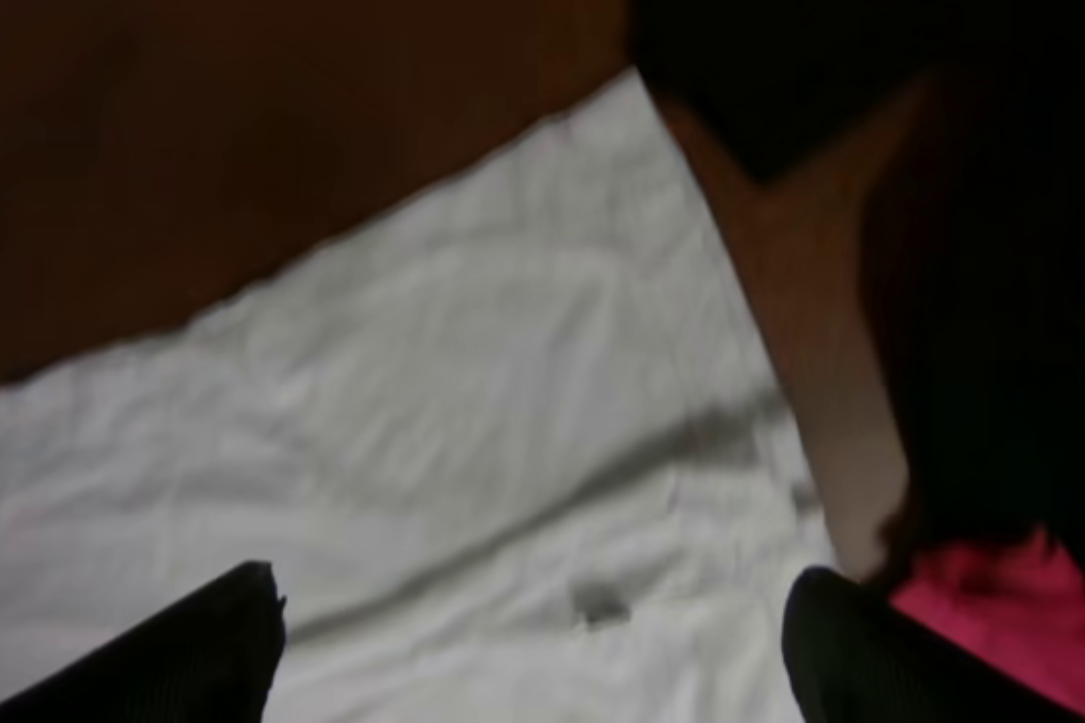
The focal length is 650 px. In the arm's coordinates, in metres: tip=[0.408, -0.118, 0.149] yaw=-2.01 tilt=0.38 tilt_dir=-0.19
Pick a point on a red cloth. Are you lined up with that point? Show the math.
Red cloth: at (1081, 641)
Spot straight below the gripper: (575, 426)
Gap right in the picture ≈ 0.160 m
Gap up in the picture ≈ -0.059 m
Picture right, in the arm's axes = (cos(yaw), sin(yaw)) = (cos(-2.01), sin(-2.01)) = (-0.425, -0.905)
Picture up, in the arm's axes = (-sin(yaw), cos(yaw)) = (0.905, -0.425)
Move = gap right × picture right + gap up × picture up = 0.160 × (-0.425, -0.905) + (-0.059) × (0.905, -0.425) = (-0.121, -0.120) m
Target = tip + move = (0.408, -0.118) + (-0.121, -0.120) = (0.287, -0.238) m
Length of the move = √((-0.121)² + (-0.120)²) = 0.170 m
Lined up (within 0.02 m)? 0.170 ≥ 0.02, so no
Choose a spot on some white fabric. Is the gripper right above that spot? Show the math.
White fabric: at (465, 424)
Spot straight below the gripper: (575, 426)
Gap right in the picture ≈ -0.043 m
Gap up in the picture ≈ 0.000 m
Picture right, in the arm's axes = (cos(yaw), sin(yaw)) = (cos(-2.01), sin(-2.01)) = (-0.425, -0.905)
Picture up, in the arm's axes = (-sin(yaw), cos(yaw)) = (0.905, -0.425)
Move = gap right × picture right + gap up × picture up = -0.043 × (-0.425, -0.905) + 0.000 × (0.905, -0.425) = (0.018, 0.039) m
Target = tip + move = (0.408, -0.118) + (0.018, 0.039) = (0.426, -0.079) m
Length of the move = √(0.018² + 0.039²) = 0.043 m
Lined up (within 0.02 m)? 0.043 ≥ 0.02, so no
